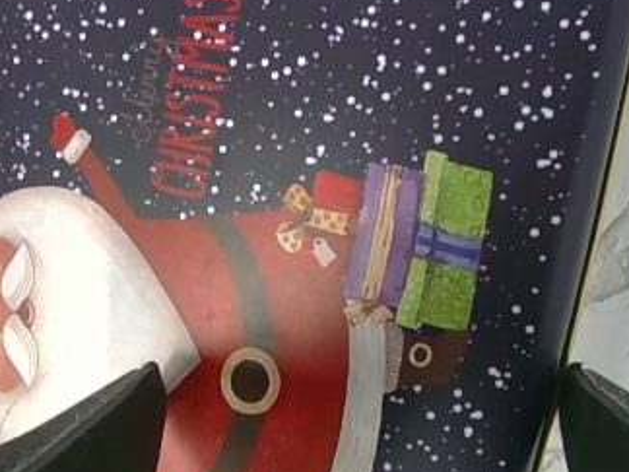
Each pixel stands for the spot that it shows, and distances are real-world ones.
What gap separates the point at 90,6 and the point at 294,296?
0.07m

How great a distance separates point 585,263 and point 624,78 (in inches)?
1.34

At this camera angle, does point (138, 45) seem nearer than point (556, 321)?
No

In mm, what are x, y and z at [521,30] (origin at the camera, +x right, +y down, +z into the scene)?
(37, -37, 137)

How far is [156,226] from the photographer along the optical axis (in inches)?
6.07

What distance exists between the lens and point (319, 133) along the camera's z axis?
144mm

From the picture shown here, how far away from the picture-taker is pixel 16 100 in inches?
6.52

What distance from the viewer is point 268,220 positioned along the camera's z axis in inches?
5.75

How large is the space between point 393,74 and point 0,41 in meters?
0.09

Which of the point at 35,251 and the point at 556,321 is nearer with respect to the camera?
the point at 556,321

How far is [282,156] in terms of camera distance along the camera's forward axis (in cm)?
14.6

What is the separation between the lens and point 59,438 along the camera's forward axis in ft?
0.35

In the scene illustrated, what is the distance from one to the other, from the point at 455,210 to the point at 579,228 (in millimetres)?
22

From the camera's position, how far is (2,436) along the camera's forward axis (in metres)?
0.17

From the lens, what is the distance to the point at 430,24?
0.462 ft

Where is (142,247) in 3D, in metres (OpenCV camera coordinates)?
(-0.034, 0.003, 0.155)

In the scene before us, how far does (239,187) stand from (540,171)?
0.06 metres

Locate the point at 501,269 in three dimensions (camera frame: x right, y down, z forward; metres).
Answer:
(0.034, 0.006, 0.134)

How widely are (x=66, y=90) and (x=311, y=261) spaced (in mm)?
64

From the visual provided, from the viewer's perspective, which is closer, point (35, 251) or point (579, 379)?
point (579, 379)

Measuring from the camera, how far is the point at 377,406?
139 millimetres
